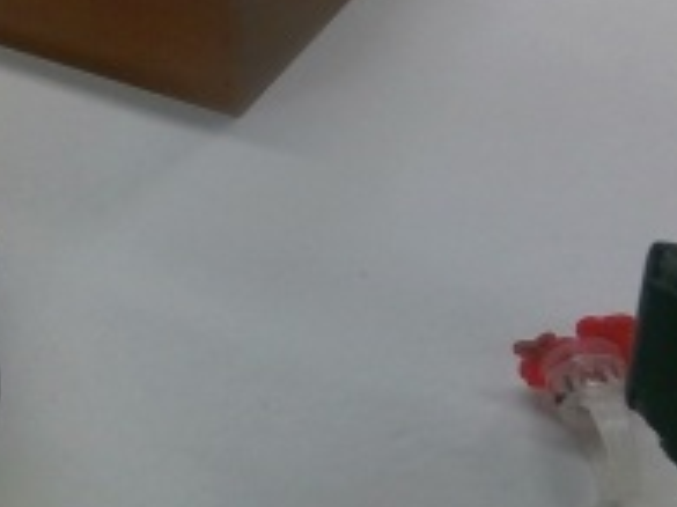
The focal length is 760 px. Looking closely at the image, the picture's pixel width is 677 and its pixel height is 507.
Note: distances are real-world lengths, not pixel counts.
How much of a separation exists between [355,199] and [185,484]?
94mm

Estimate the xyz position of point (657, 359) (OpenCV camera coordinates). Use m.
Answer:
(0.037, 0.012, 0.095)

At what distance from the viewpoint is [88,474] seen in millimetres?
159

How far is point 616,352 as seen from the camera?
163 mm

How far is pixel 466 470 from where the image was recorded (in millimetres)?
163

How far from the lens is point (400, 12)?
0.28 metres

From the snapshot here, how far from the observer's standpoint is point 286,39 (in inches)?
9.88

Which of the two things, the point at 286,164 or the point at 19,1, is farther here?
the point at 19,1

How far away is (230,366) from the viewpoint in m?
0.18

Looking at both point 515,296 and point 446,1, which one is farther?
point 446,1

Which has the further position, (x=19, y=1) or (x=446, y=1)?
(x=446, y=1)

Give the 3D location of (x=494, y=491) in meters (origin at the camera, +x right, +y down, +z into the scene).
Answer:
(0.031, 0.048, 0.161)

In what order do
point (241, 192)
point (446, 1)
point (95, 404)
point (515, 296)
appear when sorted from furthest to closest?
1. point (446, 1)
2. point (241, 192)
3. point (515, 296)
4. point (95, 404)

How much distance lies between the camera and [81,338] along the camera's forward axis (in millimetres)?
182

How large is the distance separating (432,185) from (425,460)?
8.4 cm

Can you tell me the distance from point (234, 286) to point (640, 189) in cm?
11.6

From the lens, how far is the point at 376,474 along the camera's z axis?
6.38 inches

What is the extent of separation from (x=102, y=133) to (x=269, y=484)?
130 mm

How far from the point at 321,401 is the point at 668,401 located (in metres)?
0.09

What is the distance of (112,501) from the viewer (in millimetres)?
155

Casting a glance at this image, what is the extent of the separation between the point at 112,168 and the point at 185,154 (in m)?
0.02

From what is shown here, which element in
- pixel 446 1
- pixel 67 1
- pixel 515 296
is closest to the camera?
pixel 515 296

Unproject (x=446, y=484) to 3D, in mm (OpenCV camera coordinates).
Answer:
(21, 47, 161)
